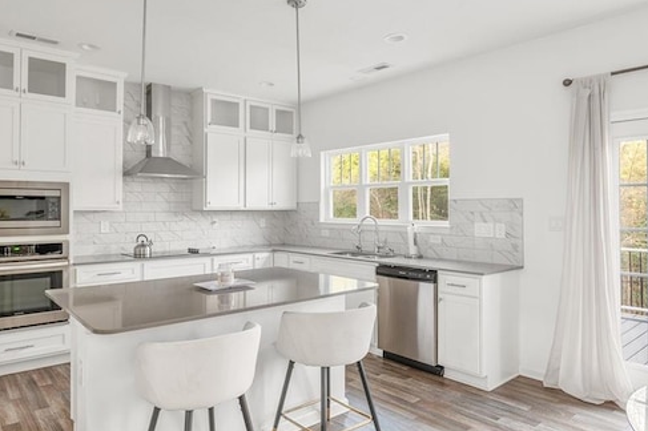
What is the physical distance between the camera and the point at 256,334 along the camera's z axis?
2003 mm

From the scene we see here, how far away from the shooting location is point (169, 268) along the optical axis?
4.51 m

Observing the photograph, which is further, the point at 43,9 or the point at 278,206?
the point at 278,206

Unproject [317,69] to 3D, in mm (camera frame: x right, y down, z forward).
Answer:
(-72, -1423, 4372)

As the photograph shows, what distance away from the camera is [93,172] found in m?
4.19

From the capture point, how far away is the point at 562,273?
3.54 meters

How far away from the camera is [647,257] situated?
3.32 metres

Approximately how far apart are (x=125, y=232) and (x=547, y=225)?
4029 millimetres

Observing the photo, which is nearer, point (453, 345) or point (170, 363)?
point (170, 363)

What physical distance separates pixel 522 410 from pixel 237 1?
3304mm

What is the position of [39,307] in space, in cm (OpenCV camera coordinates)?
(-240, 78, 367)

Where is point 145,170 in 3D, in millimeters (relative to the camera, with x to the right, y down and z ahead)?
(-1735, -433, 4262)

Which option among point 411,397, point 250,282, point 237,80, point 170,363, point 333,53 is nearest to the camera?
point 170,363

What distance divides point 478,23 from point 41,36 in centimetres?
333

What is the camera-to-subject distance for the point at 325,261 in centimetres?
471

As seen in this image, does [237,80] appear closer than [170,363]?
No

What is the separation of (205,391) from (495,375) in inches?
99.8

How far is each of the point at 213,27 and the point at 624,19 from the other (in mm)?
2915

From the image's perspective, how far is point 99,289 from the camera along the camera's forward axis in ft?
8.26

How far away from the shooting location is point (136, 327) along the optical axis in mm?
1754

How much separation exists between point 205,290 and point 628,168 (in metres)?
3.07

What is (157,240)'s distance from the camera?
16.3ft

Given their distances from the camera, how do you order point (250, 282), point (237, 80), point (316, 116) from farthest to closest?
1. point (316, 116)
2. point (237, 80)
3. point (250, 282)
